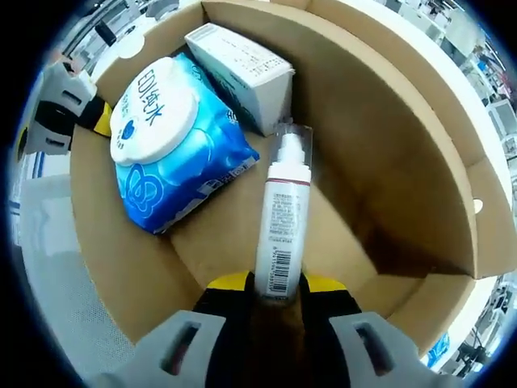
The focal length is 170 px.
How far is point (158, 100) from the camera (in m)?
0.075
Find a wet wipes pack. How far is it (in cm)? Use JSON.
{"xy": [174, 134], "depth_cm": 7.1}
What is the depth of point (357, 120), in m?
0.066
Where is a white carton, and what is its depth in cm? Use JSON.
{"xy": [242, 68], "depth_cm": 7.0}
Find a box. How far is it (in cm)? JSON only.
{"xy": [388, 162], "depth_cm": 6.5}
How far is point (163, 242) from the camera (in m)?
0.114
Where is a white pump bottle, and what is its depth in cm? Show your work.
Location: (283, 219)
Edges: (262, 211), (307, 217)
Size in the image = √((307 − 262)² + (217 − 211)²) = 45 px
True size ≈ 2.7 cm
Depth = focal length × true size / size in the image = 170 × 2.7 / 45 = 10.2 cm
